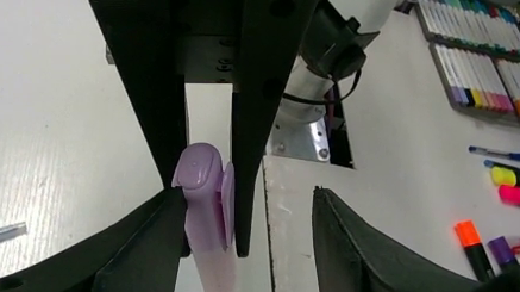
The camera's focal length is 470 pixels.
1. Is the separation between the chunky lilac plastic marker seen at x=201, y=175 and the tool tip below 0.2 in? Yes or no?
No.
